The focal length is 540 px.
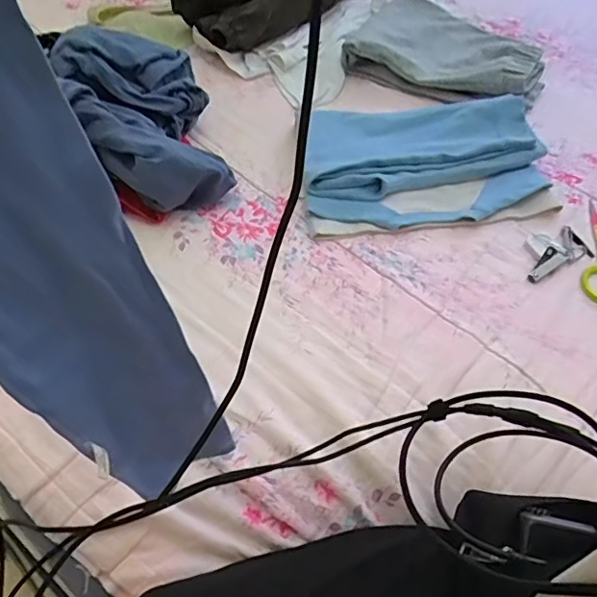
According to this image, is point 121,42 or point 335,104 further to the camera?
point 335,104

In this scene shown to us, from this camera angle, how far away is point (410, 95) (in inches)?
33.81

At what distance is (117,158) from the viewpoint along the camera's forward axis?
2.131 feet

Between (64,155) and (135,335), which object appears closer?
(64,155)

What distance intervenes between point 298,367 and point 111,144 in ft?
1.129

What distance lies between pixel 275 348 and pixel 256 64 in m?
0.518

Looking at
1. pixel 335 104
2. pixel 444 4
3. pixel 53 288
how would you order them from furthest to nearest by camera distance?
pixel 444 4
pixel 335 104
pixel 53 288

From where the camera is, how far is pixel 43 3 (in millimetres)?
990

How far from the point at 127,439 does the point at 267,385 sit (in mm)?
191

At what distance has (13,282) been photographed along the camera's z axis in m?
0.305

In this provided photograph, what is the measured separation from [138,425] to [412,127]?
572mm

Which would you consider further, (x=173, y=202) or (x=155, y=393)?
(x=173, y=202)

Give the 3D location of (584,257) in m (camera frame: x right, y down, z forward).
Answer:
(0.353, -0.051, 0.675)

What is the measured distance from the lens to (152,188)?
662 mm

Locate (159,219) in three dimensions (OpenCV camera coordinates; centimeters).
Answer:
(-17.6, -10.0, 68.9)

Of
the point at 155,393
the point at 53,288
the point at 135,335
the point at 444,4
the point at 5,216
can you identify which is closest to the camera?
the point at 5,216

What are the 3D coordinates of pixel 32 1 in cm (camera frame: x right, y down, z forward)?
(-48.5, -54.0, 99.7)

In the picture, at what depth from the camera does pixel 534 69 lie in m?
0.842

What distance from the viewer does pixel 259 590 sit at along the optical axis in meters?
0.441

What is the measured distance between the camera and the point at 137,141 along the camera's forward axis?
64.2 centimetres

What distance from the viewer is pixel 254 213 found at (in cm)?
71.0

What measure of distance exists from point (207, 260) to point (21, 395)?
35.0cm

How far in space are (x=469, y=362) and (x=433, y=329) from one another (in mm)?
54
